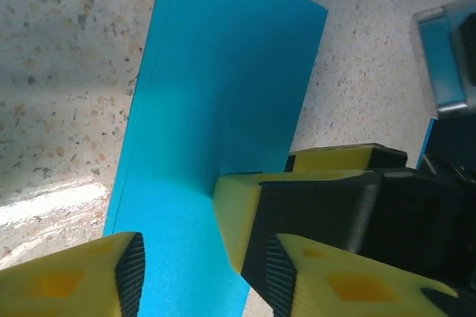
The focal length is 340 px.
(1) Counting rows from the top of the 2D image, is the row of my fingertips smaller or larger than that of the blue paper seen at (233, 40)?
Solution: Larger.
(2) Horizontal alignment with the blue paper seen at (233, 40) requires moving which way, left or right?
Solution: Right!
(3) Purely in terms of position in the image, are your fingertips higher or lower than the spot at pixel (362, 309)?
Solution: Higher.
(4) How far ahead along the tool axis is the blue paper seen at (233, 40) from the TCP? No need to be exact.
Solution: About 3 in.
